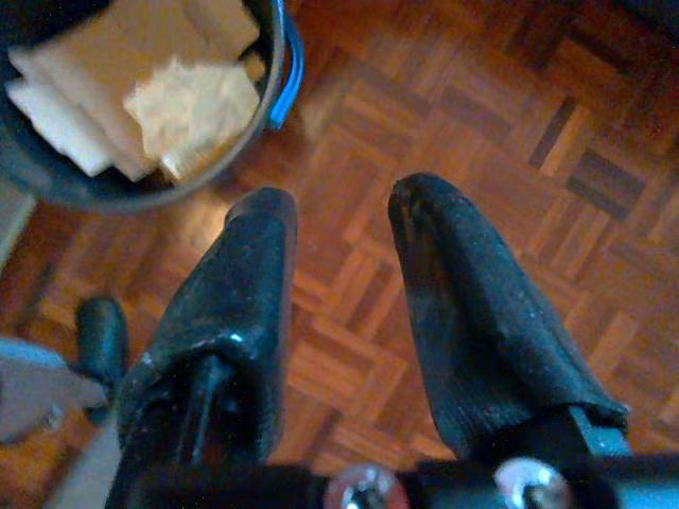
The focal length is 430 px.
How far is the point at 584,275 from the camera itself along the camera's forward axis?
0.69m

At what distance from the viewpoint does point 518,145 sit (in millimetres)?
664

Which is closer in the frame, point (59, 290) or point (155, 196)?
point (155, 196)

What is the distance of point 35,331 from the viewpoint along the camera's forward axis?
65.4cm

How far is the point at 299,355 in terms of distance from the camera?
673 mm

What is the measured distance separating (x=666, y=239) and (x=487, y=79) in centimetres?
39.3

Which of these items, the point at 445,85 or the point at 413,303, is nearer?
the point at 413,303

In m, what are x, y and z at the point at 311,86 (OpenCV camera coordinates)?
(-0.039, -0.242, 0.628)

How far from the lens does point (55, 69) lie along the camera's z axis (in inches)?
16.22

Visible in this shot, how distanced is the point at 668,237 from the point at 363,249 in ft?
1.64

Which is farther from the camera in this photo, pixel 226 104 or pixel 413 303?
pixel 226 104

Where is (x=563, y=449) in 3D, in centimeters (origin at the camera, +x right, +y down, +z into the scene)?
(3.3, 2.9, 6.2)

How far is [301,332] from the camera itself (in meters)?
0.67

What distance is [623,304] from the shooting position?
2.287ft

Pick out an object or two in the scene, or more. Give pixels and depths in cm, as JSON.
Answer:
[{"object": "bin", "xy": [275, 64], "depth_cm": 34.8}]

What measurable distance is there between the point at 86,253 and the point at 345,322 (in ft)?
1.32

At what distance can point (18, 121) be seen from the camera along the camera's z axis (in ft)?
1.25

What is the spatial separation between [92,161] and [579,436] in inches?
17.48
